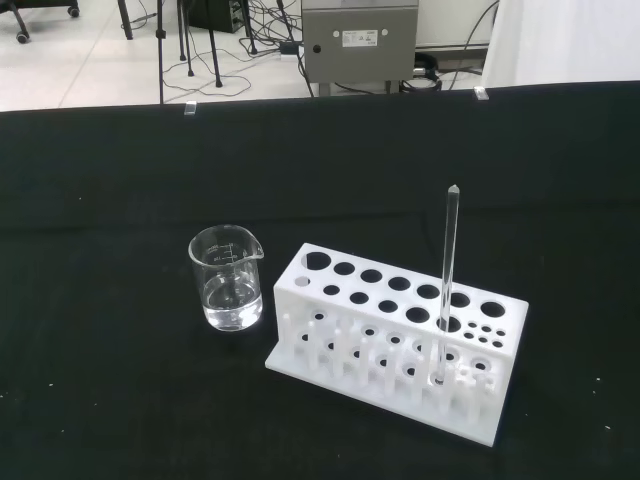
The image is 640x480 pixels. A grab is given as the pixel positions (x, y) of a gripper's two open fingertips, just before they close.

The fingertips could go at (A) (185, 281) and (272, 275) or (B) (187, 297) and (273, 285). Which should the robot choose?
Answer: A

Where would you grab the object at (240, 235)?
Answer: [[184, 273], [271, 257]]

